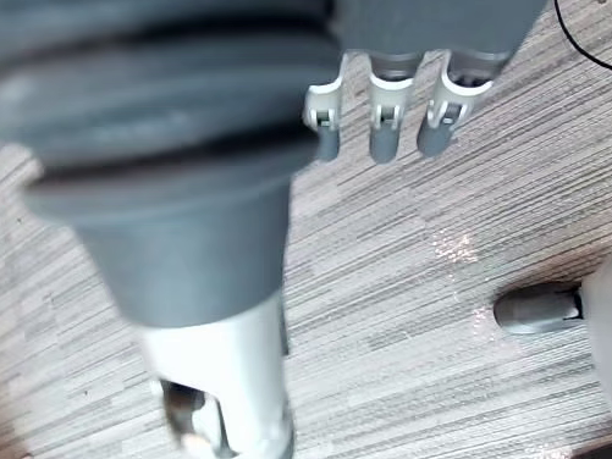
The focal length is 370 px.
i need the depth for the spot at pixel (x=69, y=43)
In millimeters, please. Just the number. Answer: 80
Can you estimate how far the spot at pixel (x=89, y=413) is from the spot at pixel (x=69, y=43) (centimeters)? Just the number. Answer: 101.4
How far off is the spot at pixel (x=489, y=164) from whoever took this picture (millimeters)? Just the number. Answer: 560
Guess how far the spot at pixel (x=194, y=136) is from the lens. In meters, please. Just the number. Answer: 0.065
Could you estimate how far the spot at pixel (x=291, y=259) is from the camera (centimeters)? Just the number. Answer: 68.9
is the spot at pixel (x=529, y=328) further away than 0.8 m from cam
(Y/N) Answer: N
